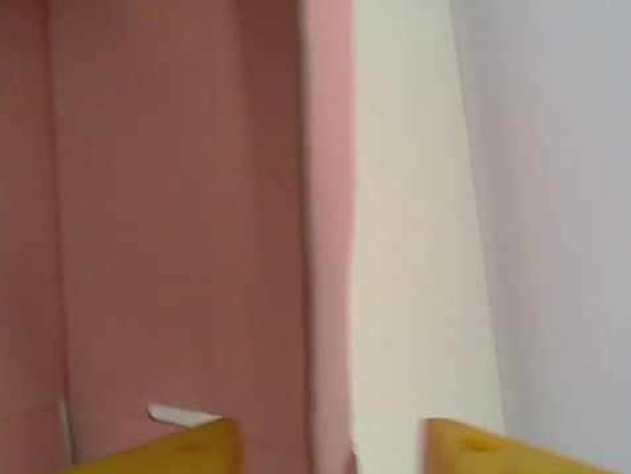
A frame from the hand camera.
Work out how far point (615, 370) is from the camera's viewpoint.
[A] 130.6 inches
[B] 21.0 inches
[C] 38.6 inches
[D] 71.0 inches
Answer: B
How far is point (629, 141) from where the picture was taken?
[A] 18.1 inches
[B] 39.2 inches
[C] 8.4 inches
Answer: A
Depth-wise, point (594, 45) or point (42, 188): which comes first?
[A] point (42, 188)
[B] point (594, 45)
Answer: A
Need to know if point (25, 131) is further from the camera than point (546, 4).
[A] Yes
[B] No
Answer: B
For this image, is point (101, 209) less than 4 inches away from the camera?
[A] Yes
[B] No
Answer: B
